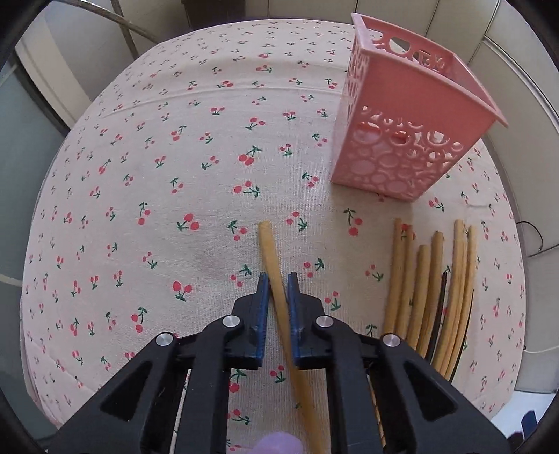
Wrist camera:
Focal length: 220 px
Please verify whether the lens is less than 10 inches from the single wooden chopstick at pixel (271,251). Answer in JSON. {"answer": true}
Do you have the pink perforated holder in sight? Answer in JSON. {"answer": true}
Find a cherry-print tablecloth and give the pixel. Answer in JSON. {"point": [157, 210]}
